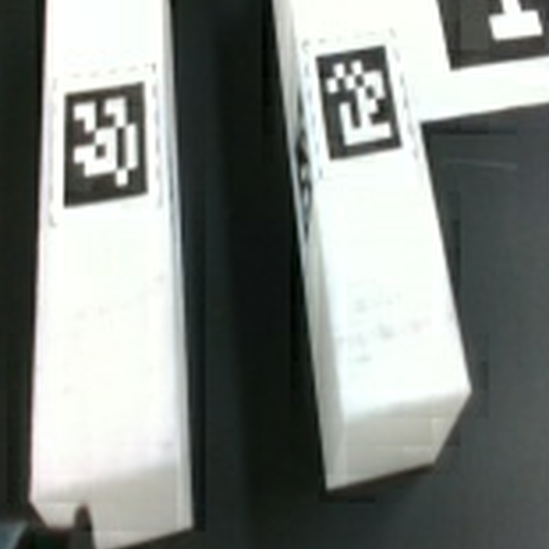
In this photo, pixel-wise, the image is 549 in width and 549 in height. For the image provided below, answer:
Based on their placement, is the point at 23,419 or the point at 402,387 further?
the point at 23,419

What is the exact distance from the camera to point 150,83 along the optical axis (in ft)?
0.488

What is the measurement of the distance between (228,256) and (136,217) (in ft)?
0.123

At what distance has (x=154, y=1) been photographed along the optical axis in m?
0.156

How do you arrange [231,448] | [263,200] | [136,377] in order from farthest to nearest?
[263,200], [231,448], [136,377]

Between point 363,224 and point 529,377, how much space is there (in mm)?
61

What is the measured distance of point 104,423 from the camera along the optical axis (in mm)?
123

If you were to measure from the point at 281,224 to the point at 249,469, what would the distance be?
45 mm

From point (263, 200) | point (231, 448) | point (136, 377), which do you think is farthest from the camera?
point (263, 200)

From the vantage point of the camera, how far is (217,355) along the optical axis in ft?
0.526

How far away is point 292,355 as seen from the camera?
0.161 m

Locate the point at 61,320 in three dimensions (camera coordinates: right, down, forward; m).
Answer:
(-0.048, 0.006, 0.130)

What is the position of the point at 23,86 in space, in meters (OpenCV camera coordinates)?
(-0.081, -0.034, 0.184)

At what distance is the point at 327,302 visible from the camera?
0.134 metres

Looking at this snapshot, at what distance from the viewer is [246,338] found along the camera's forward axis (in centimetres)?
16.2

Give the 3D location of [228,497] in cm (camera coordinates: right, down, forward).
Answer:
(-1.2, 3.3, 14.9)

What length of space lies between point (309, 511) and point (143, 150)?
0.224 feet

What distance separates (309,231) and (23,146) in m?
0.093

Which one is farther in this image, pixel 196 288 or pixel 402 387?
pixel 196 288

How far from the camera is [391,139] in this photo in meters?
0.146

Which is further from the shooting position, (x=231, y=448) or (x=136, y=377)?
(x=231, y=448)

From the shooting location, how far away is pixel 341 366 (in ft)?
0.420

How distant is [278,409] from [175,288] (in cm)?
3.6
